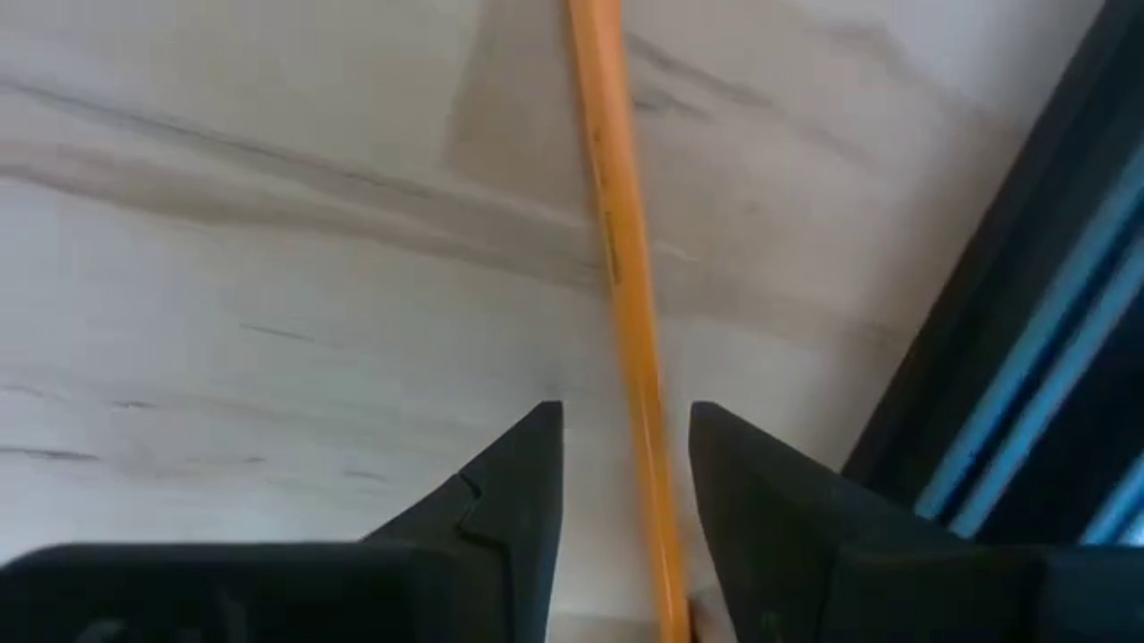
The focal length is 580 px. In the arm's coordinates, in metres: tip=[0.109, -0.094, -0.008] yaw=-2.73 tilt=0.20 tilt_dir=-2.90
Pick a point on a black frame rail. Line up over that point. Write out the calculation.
Black frame rail: at (1037, 358)
Going straight down, the gripper lands at: (610, 389)
Offset right in the picture ≈ 0.098 m
Offset up in the picture ≈ 0.002 m
Picture right, in the arm's axes = (cos(yaw), sin(yaw)) = (cos(-2.73), sin(-2.73)) = (-0.916, -0.400)
Picture up, in the arm's axes = (-sin(yaw), cos(yaw)) = (0.400, -0.916)
Move = offset right × picture right + offset up × picture up = 0.098 × (-0.916, -0.400) + 0.002 × (0.400, -0.916) = (-0.089, -0.041) m
New position = tip + move = (0.109, -0.094) + (-0.089, -0.041) = (0.020, -0.135) m
Length of the move = √((-0.089)² + (-0.041)²) = 0.098 m
Lined up before moving (within 0.02 m)? 0.098 ≥ 0.02, so no
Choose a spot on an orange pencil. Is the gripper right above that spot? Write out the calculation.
Orange pencil: at (617, 268)
Going straight down, the gripper lands at: (610, 389)
Offset right in the picture ≈ 0.000 m
Offset up in the picture ≈ 0.026 m
Picture right, in the arm's axes = (cos(yaw), sin(yaw)) = (cos(-2.73), sin(-2.73)) = (-0.916, -0.400)
Picture up, in the arm's axes = (-sin(yaw), cos(yaw)) = (0.400, -0.916)
Move = offset right × picture right + offset up × picture up = 0.000 × (-0.916, -0.400) + 0.026 × (0.400, -0.916) = (0.010, -0.024) m
New position = tip + move = (0.109, -0.094) + (0.010, -0.024) = (0.119, -0.118) m
Length of the move = √(0.010² + (-0.024)²) = 0.026 m
Lined up (within 0.02 m)? 0.026 ≥ 0.02, so no
